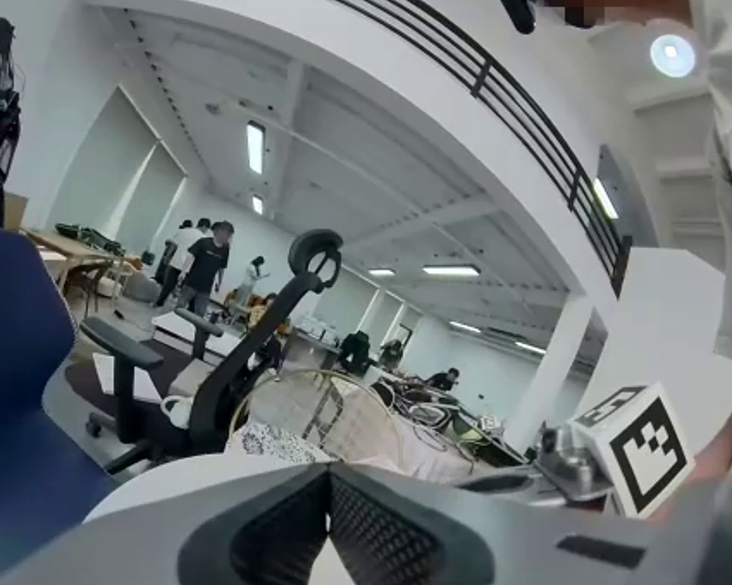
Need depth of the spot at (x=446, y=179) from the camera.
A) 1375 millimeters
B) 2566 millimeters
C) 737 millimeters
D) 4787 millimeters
B
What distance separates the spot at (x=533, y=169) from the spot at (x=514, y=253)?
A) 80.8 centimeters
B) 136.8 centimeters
B
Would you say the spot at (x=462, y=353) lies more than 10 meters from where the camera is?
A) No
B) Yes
A
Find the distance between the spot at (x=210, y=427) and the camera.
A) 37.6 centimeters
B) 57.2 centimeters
B
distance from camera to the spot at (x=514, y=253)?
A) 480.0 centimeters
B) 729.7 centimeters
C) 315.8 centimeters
C
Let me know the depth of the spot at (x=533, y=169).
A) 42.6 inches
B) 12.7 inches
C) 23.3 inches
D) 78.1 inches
D
